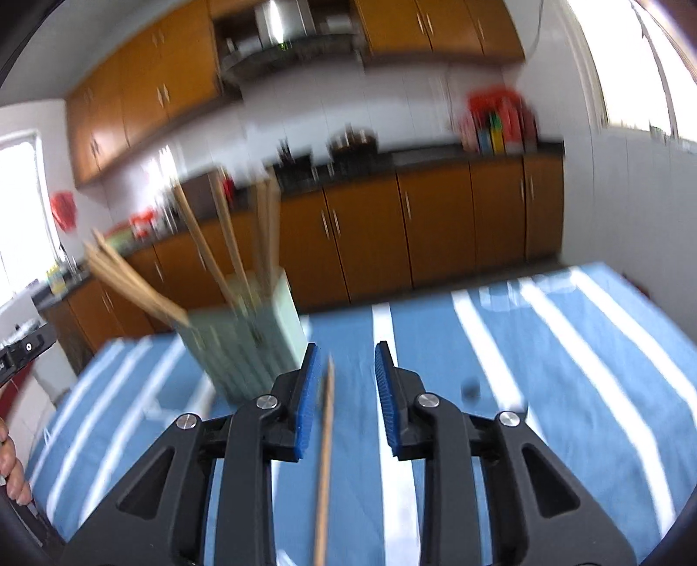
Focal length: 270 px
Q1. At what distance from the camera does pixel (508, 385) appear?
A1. 25.0 cm.

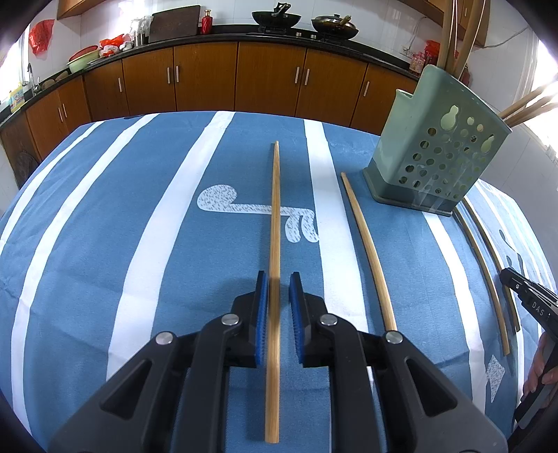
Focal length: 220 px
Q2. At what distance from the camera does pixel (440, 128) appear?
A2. 12.4 cm.

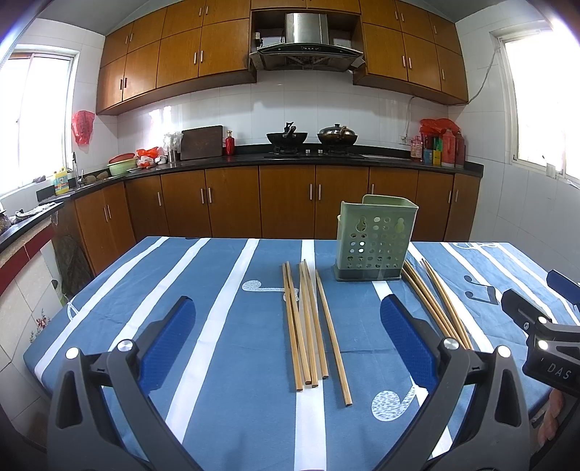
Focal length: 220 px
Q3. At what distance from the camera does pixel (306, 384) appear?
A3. 19.8 cm.

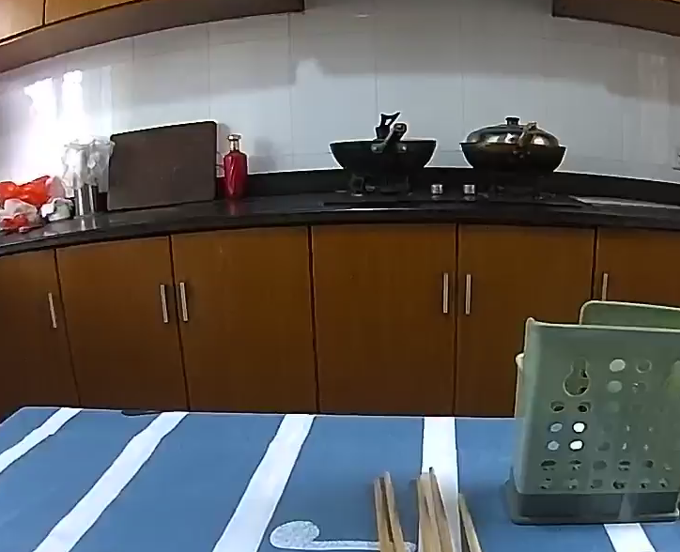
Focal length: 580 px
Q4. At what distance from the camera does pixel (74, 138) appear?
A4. 206.1 cm.

